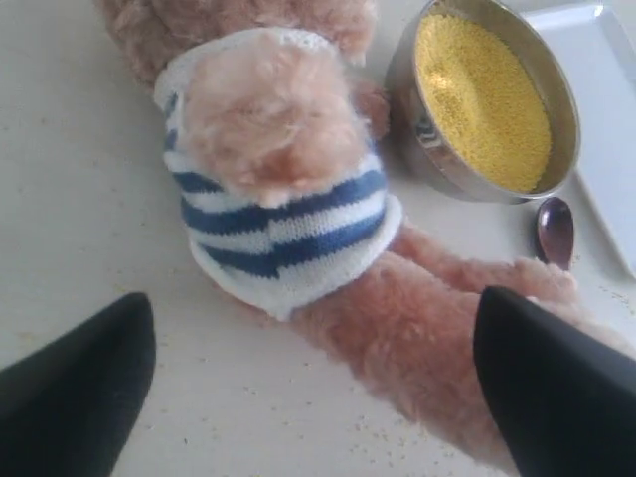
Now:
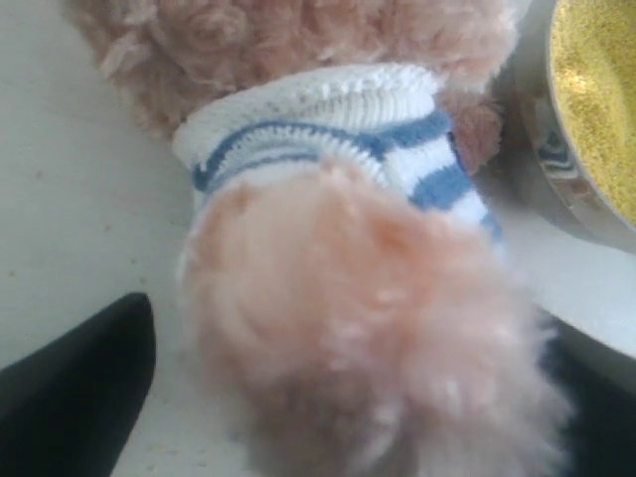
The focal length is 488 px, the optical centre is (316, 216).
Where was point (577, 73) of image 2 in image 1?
[441, 75]
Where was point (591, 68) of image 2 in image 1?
[451, 73]
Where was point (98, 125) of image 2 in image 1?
[92, 92]
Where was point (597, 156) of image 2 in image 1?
[456, 132]
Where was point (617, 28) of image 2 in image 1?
[471, 50]
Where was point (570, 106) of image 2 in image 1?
[436, 97]
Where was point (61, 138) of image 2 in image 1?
[64, 98]
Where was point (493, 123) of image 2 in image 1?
[382, 106]
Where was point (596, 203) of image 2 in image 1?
[454, 161]
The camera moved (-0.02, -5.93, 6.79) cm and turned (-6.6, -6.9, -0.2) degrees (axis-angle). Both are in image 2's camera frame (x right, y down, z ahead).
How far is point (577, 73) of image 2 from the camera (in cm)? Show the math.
Same point in image 1: (441, 75)
Lens distortion: small
Corrected for the turn = (441, 75) rotated by (6.6, 6.9, 0.2) degrees = (514, 5)
Disparity in y = 5 − 73 = -68 px
Pixels from centre = 5 − 216 = -211 px
Depth = (focal length × move down − pixels from centre × move ahead) / disparity = (488 × (-5.93) − (-211) × 6.79) / (-68) = (-2893.84 − (-1432.69)) / (-68) = -1461.15 / (-68) = 21.5 cm
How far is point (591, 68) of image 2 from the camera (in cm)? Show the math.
Same point in image 1: (451, 73)
Lens distortion: small
Corrected for the turn = (451, 73) rotated by (6.6, 6.9, 0.2) degrees = (525, 2)
Disparity in x = 525 − 591 = -66 px
Pixels from centre = 525 − 316 = 209 px
Depth = (focal length × move right − pixels from centre × move ahead) / disparity = (488 × (-0.02) − 209 × 6.79) / (-66) = (-9.76 − 1419.11) / (-66) = -1428.87 / (-66) = 21.6 cm
